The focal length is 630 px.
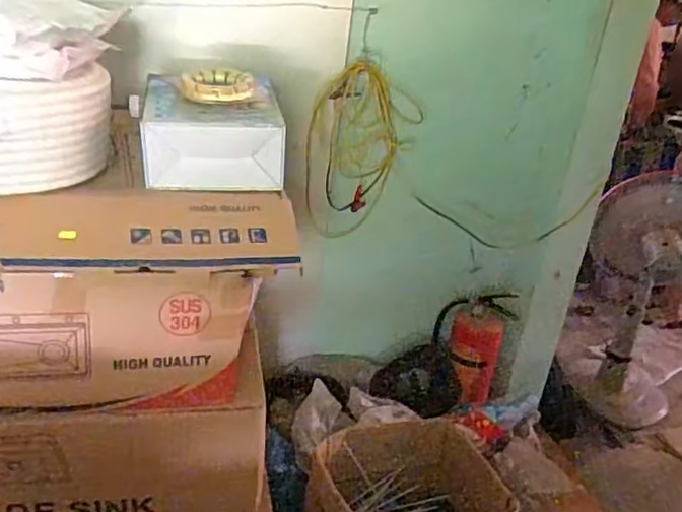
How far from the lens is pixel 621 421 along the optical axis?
2.260 meters

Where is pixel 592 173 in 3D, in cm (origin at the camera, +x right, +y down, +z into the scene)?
(62.6, -20.6, 156.7)

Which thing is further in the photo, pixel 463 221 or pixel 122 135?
pixel 463 221

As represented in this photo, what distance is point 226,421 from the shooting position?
1.144 meters

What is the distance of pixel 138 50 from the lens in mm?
1315

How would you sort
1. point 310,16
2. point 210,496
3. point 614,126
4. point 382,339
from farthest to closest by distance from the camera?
point 382,339 > point 614,126 > point 310,16 > point 210,496

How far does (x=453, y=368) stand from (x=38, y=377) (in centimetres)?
110.8

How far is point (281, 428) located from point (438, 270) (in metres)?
0.593

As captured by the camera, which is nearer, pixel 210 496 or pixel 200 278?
pixel 200 278

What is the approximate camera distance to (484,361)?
1.722m

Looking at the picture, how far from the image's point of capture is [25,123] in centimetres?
84.1

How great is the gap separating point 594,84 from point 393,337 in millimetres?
816

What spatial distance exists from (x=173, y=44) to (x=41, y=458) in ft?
2.793

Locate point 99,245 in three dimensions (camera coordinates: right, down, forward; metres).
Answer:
(-0.338, -0.015, 0.882)

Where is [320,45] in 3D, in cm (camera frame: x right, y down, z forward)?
(-4.5, -45.8, 136.8)

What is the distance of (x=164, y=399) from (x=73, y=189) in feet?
1.223

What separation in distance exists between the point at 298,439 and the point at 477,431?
16.82 inches

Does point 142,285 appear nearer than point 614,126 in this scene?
Yes

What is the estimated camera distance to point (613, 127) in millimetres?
1522

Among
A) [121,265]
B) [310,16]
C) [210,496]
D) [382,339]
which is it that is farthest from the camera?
[382,339]

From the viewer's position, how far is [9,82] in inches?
31.98

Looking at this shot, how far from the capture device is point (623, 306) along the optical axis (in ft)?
7.811

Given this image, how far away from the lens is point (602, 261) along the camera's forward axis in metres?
2.551
